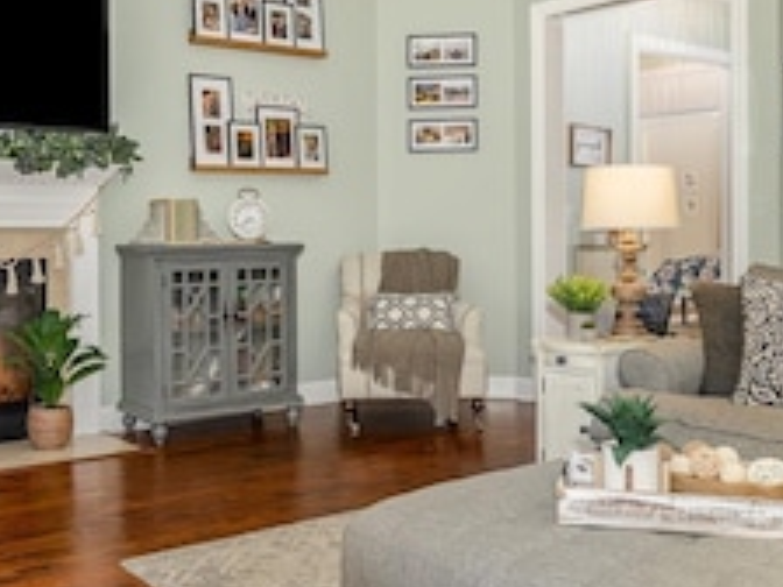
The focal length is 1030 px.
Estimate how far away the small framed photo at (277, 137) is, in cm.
563.3
